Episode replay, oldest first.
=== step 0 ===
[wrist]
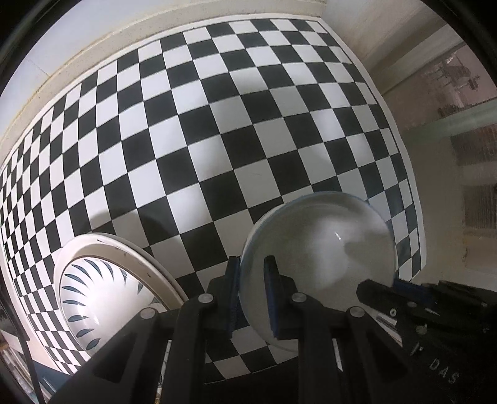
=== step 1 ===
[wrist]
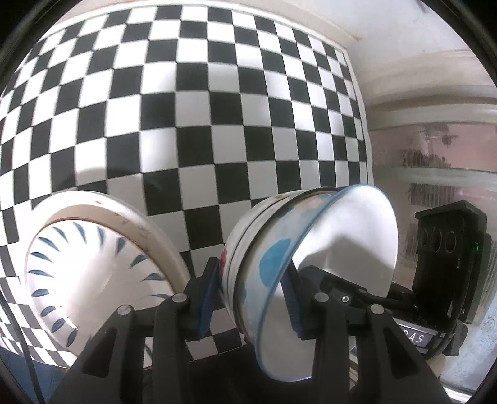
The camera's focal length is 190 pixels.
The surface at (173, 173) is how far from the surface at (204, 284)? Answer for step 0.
Looks like 4.4 in.
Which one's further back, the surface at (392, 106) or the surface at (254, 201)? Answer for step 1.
The surface at (392, 106) lies farther out.
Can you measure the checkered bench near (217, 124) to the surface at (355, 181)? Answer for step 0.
My estimate is 6.4 in.
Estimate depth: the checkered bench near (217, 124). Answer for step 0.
6.9 in from the camera.
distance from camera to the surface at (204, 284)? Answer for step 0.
I'd estimate 6.9 in.
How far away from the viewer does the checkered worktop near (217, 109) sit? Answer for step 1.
Roughly 7.1 in.
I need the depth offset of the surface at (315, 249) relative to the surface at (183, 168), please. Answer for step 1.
I'd say -1.1 in.
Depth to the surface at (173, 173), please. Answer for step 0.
The surface at (173, 173) sits about 6.7 in away.
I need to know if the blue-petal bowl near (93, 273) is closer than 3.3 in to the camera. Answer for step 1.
No
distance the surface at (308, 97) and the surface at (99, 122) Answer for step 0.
9.9 in
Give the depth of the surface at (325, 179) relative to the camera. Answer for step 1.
The depth is 10.0 in.
